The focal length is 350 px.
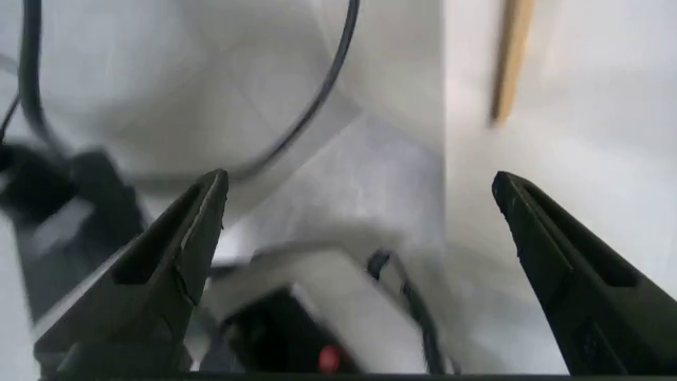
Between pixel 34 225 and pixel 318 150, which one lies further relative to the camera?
pixel 318 150

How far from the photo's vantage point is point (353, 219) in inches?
33.53

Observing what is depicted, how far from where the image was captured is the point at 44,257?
52.9cm

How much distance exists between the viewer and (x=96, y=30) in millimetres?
488

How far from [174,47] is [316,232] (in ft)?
1.71

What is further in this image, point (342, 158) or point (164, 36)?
point (342, 158)

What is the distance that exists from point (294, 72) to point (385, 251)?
43.2 centimetres

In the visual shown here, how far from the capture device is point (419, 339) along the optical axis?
69.6cm

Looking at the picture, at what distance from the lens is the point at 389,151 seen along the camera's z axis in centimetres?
87.4

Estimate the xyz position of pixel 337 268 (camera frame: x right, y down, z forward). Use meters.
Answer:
(0.000, 0.167, 0.761)

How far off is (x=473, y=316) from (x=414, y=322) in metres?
0.12

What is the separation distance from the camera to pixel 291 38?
634 millimetres

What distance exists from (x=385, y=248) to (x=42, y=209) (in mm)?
639

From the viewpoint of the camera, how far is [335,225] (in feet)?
2.84

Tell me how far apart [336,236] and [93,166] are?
51.9cm

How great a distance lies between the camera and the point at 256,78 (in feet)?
2.15

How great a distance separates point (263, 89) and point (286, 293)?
0.43m

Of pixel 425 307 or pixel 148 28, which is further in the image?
pixel 425 307

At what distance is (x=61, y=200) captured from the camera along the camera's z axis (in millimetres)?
570

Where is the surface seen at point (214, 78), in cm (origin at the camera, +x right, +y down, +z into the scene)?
(-22.0, -20.1, 61.2)

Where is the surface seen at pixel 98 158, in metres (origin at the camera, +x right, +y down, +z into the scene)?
(-0.419, -0.060, 0.602)
